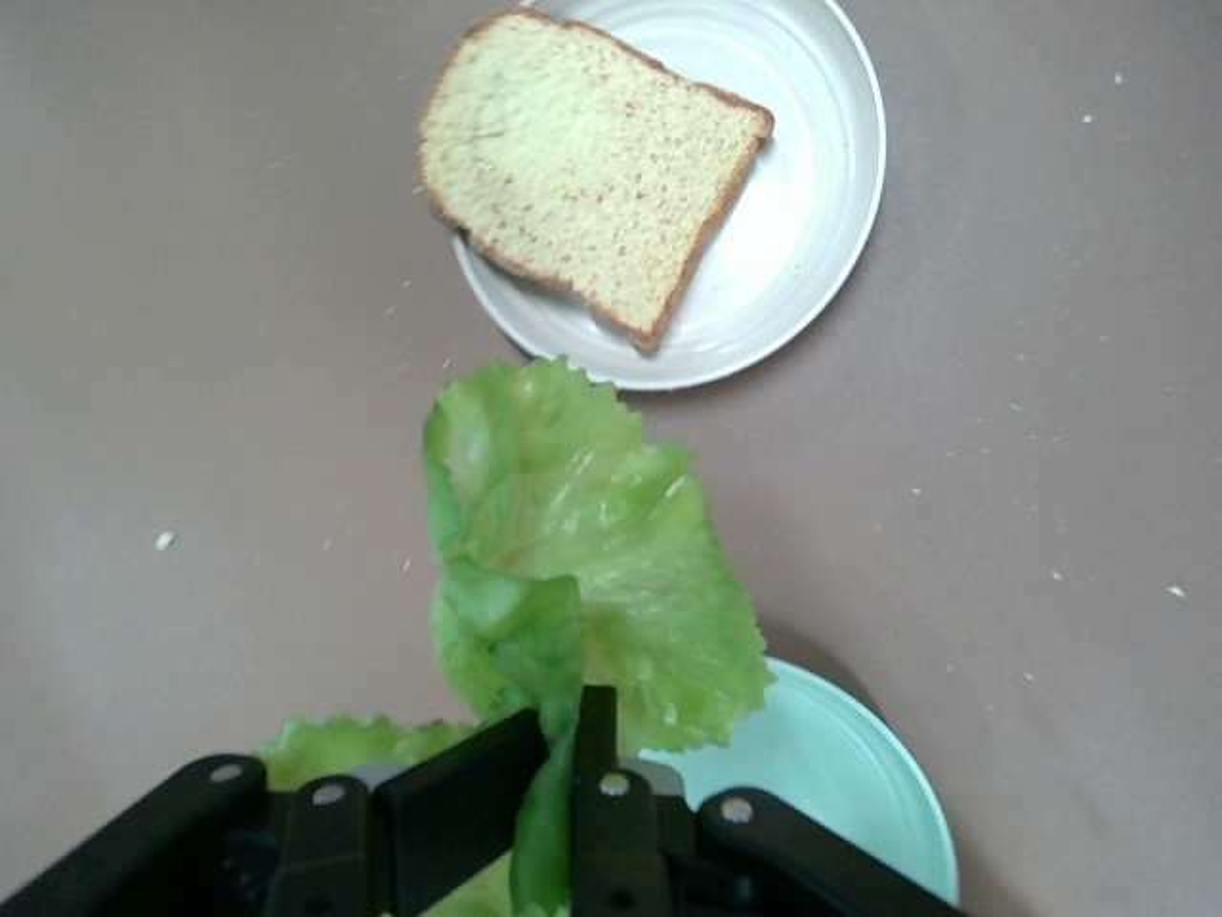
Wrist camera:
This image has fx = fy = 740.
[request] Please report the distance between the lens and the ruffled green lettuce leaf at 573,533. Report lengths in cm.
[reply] That's 18.8 centimeters.
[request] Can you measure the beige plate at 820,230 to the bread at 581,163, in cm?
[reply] ~11.0 centimeters
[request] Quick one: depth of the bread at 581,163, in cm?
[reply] Its depth is about 33.0 centimeters.
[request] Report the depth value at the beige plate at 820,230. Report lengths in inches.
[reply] I'd say 12.8 inches.
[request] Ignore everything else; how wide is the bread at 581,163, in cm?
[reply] I'd estimate 14.0 centimeters.
